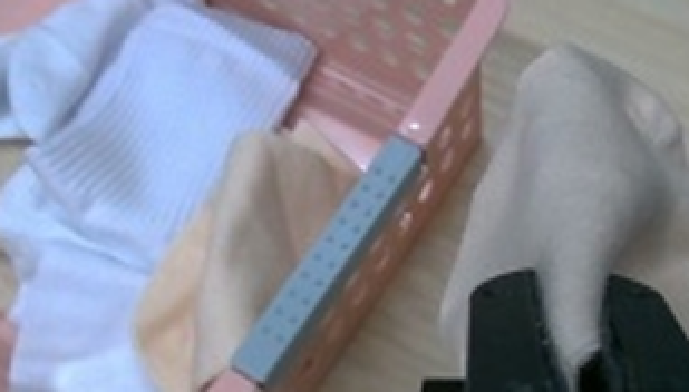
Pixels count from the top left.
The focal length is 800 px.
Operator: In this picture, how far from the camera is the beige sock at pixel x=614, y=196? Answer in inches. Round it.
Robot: 5
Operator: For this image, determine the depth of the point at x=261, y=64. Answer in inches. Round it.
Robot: 13
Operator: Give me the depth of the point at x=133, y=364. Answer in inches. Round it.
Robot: 11
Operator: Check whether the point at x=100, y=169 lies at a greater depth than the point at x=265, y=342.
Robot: yep
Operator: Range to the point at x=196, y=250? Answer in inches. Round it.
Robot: 11
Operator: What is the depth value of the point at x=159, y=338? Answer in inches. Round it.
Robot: 11
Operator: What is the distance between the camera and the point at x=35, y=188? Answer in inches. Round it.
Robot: 12
